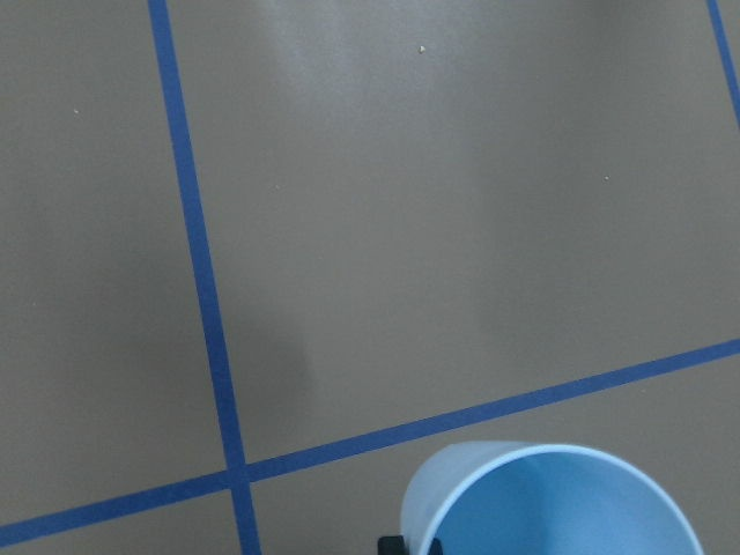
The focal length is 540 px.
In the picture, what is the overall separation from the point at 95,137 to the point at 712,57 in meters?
0.425

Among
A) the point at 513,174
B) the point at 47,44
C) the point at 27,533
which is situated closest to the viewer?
the point at 27,533

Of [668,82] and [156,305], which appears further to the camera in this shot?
[668,82]

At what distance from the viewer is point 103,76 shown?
0.293 meters

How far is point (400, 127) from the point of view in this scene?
0.331 metres

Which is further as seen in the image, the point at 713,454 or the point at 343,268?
the point at 713,454

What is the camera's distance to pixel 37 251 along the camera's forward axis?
0.277 meters

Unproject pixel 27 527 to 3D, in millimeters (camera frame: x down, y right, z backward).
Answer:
(123, -170, -264)

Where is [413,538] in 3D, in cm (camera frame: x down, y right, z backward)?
(8.6, 1.4, -17.9)

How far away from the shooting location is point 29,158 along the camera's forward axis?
0.280 metres

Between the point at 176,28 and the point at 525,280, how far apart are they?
256mm

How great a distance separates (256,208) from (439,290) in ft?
0.391

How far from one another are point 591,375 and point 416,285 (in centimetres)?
13.0

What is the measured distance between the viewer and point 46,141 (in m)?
0.283

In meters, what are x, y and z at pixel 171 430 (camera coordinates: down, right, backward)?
(0.080, -0.105, -0.284)

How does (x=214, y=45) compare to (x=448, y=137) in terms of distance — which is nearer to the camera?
(x=214, y=45)

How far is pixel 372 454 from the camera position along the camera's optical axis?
30.7 centimetres

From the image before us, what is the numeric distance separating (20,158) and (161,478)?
0.182 metres

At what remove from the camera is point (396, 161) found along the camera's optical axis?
1.077ft

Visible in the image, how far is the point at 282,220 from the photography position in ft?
1.012

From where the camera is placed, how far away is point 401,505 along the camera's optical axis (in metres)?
0.308

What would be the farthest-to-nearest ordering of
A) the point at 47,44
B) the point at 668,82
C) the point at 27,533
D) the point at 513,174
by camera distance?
the point at 668,82, the point at 513,174, the point at 47,44, the point at 27,533

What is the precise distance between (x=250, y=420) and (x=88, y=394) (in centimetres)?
8.3
